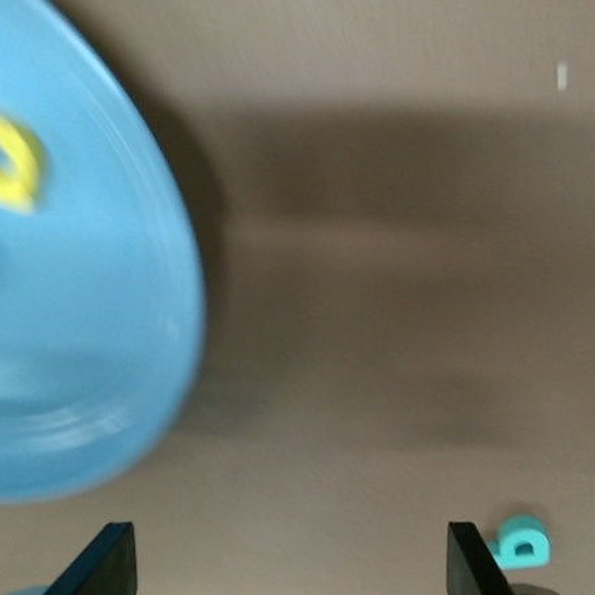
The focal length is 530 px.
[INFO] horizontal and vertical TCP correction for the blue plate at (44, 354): left: 9.5 centimeters and up: 5.2 centimeters
